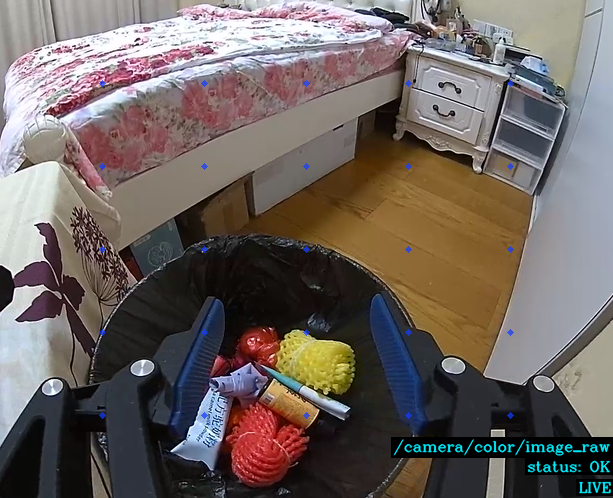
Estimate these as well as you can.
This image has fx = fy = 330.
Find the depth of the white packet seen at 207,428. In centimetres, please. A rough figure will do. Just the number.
25
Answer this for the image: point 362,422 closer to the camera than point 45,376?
No.
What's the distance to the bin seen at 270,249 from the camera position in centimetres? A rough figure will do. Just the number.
32
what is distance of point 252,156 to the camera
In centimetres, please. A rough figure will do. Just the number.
96
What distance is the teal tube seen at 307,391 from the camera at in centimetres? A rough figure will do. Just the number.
25
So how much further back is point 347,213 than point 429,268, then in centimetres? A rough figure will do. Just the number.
19
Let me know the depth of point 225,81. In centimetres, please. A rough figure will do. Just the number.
73
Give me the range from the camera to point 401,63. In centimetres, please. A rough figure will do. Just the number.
140
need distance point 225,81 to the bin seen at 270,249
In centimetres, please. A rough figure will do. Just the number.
61
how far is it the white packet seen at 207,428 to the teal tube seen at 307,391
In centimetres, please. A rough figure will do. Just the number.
10
